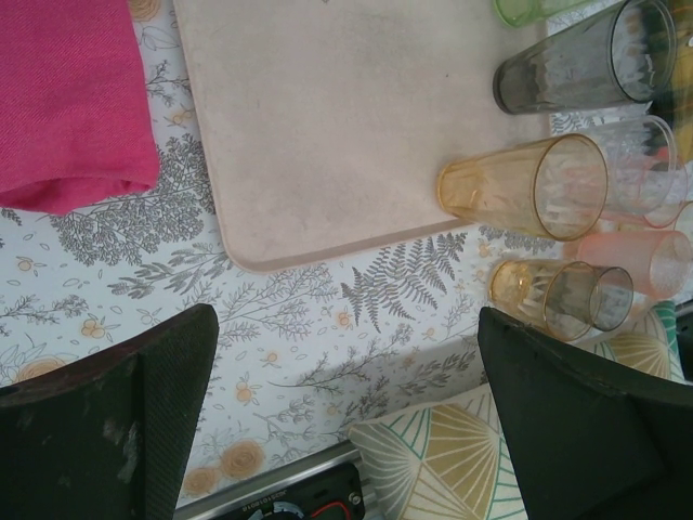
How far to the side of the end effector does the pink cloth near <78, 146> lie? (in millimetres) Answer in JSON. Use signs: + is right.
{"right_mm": -182}

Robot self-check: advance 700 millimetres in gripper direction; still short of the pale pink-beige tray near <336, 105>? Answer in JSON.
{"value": false}

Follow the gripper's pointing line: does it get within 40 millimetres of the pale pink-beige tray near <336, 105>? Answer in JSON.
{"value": false}

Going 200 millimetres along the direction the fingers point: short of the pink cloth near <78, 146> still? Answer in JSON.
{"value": false}

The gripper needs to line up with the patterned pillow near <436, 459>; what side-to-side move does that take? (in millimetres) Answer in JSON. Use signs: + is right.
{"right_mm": 81}

